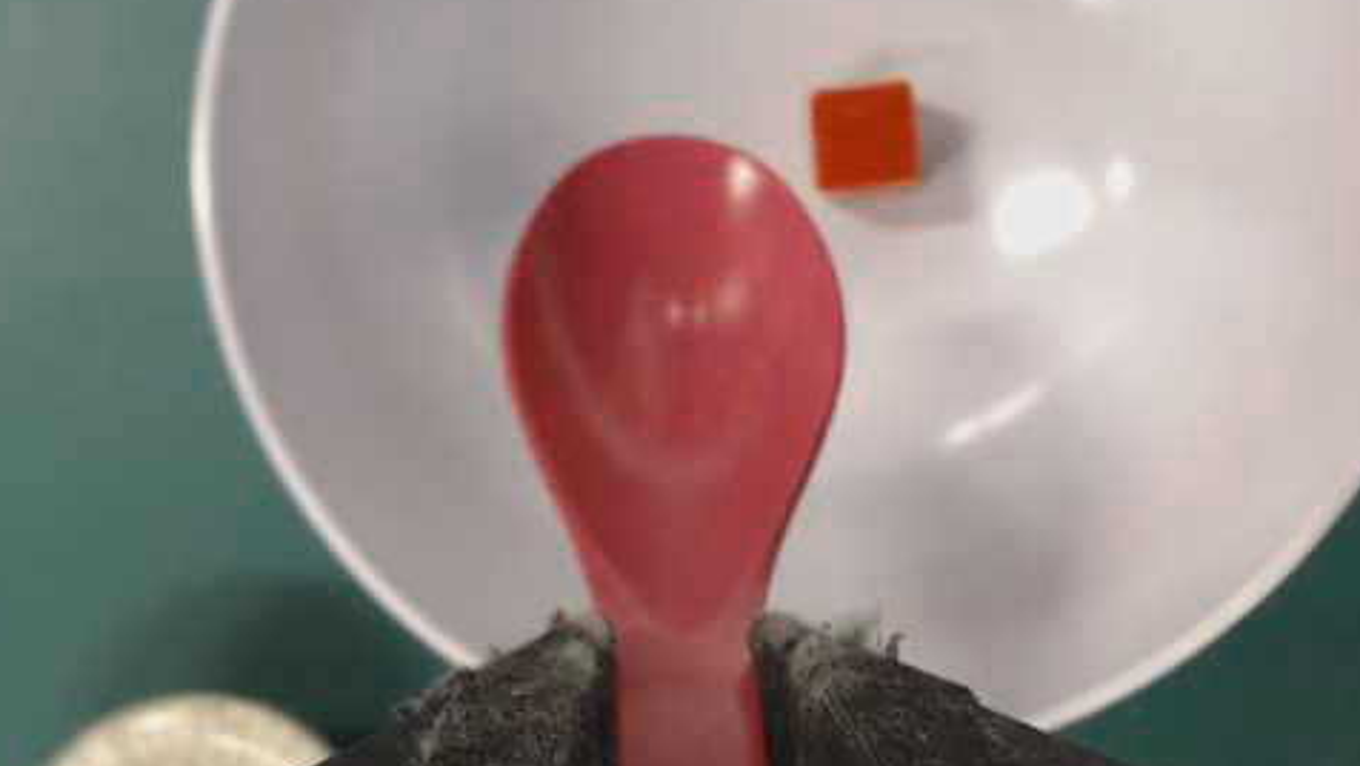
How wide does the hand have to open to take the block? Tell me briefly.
Roughly 15 mm.
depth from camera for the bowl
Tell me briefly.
Roughly 247 mm.
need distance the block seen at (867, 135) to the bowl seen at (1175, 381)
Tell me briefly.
About 56 mm.
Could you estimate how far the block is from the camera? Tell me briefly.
265 mm.
